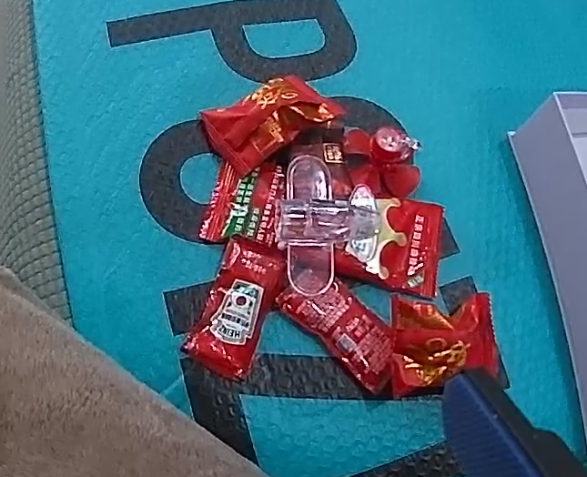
I want to know how far the surface at (117,241) is from the camera.
It's about 11.9 inches away.
Is the surface at (439,280) in front of the surface at (220,431), as seen from the camera?
no
Estimate depth: the surface at (96,296).
Close to 11.3 inches.
What's the depth to the surface at (301,214)?
Maybe 12.6 inches.
